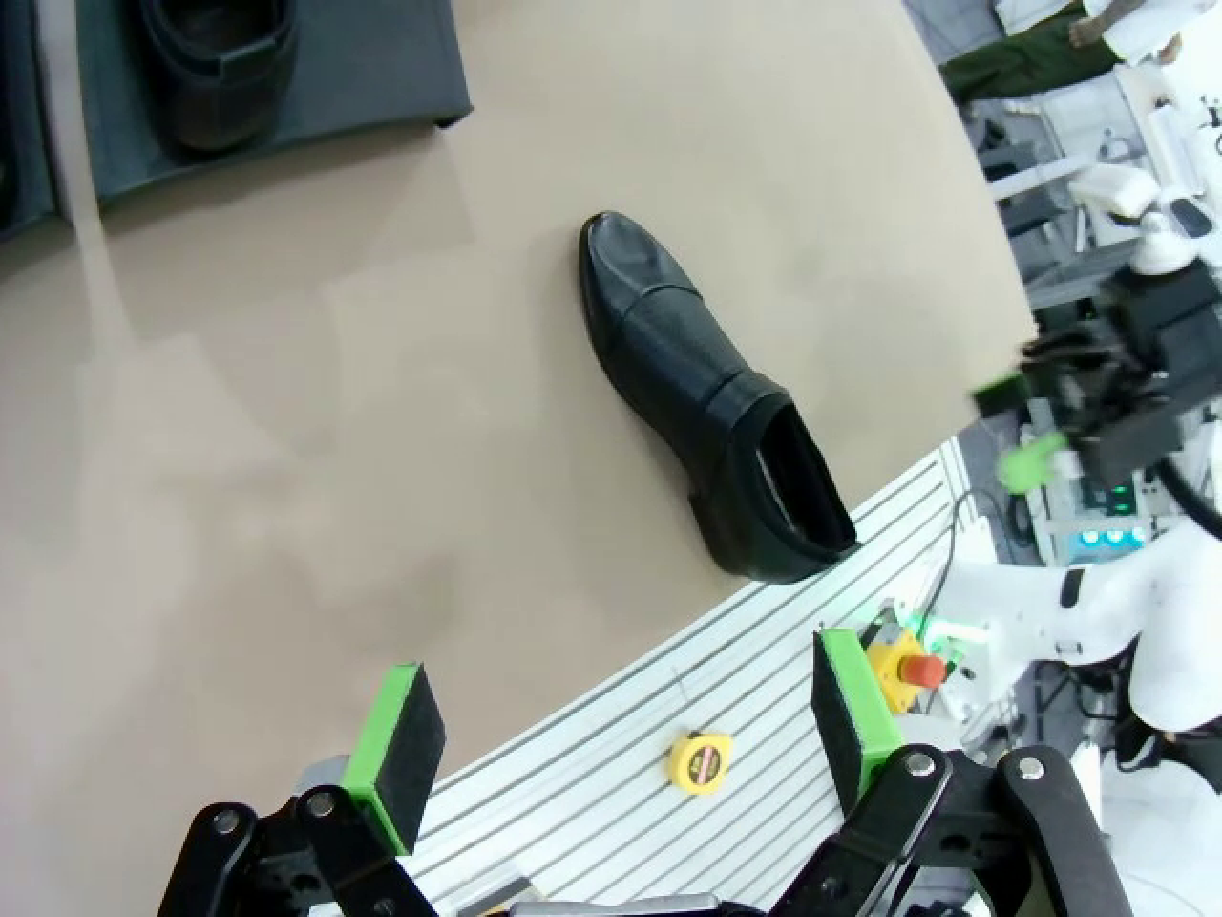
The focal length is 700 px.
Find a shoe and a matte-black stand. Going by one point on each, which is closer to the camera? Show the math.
Shoe: pixel (774, 520), depth ~ 40.8 cm
Matte-black stand: pixel (379, 62), depth ~ 31.6 cm
Comparison: 31.6 < 40.8
Closer: matte-black stand
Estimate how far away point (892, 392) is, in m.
0.605
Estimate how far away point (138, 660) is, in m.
0.302
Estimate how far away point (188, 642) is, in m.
0.317
